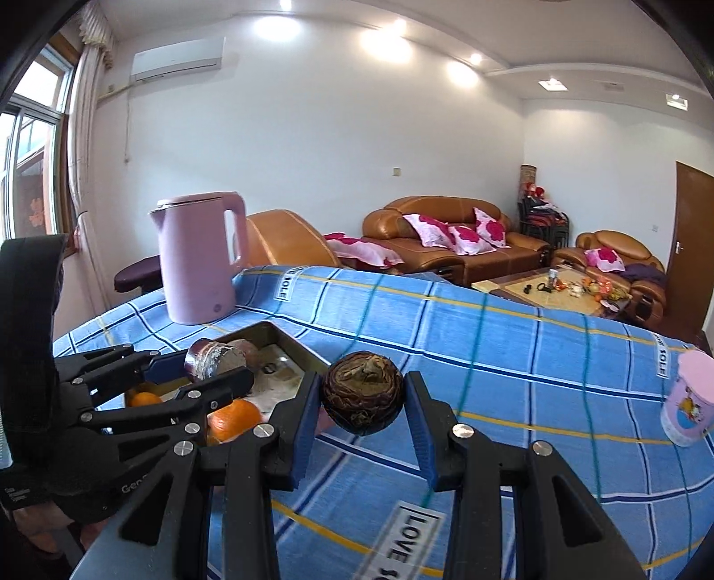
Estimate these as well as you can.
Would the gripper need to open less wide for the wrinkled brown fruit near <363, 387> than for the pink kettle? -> yes
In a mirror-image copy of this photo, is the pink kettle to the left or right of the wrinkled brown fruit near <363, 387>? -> right
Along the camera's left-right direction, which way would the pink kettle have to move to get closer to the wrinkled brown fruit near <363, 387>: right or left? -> right
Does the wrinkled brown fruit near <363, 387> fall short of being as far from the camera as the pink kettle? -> yes
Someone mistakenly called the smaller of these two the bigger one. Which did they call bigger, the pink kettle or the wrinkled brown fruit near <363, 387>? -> the wrinkled brown fruit
